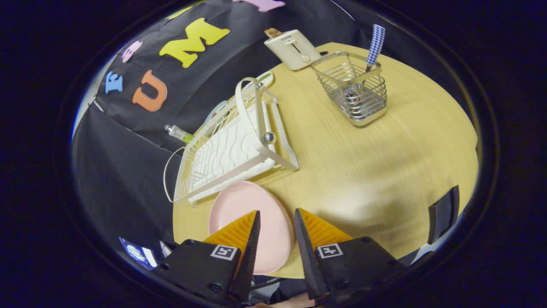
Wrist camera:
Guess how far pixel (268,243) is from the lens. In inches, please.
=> 6.7 inches.
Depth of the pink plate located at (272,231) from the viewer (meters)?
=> 0.178 meters.
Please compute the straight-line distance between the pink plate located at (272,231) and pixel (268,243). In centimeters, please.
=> 2.6 centimeters.
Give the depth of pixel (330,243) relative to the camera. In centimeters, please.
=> 7.4 centimeters.
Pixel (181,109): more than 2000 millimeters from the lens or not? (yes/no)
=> No.
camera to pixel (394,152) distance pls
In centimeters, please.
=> 13.4 centimeters.
